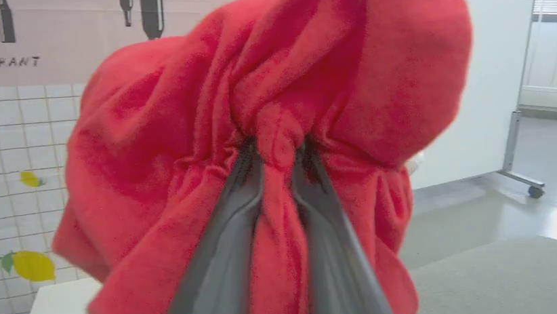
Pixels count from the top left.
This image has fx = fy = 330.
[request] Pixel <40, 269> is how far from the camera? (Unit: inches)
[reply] The camera is 30.4 in from pixel <40, 269>.
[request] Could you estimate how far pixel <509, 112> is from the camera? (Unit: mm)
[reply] The camera is 1561 mm from pixel <509, 112>.
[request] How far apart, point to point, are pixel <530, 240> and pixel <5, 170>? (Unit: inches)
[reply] Just about 41.9 in.
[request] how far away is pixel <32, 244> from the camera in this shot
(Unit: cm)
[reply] It's about 74.3 cm away.
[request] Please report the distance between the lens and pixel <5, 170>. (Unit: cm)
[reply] That's 66.8 cm.
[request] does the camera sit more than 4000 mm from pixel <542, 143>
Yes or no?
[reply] no
